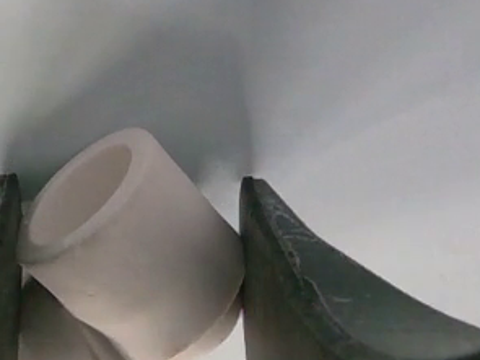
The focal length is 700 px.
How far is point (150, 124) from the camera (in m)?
0.147
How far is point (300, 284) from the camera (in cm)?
9.2
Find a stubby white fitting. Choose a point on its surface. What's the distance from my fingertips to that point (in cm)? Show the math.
Where the fingertips would meet: at (143, 192), depth ≈ 14.9 cm
Stubby white fitting: at (127, 241), depth ≈ 11.9 cm
Forward = object depth - fingertip depth = 11.9 - 14.9 = -3.0 cm
Right of the fingertips ≈ -0.2 cm
Down from the fingertips ≈ 0.5 cm
Distance = √(forward² + right² + down²) = √((-3.0)² + (-0.2)² + 0.5²) = 3.0 cm
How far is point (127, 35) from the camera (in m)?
0.134
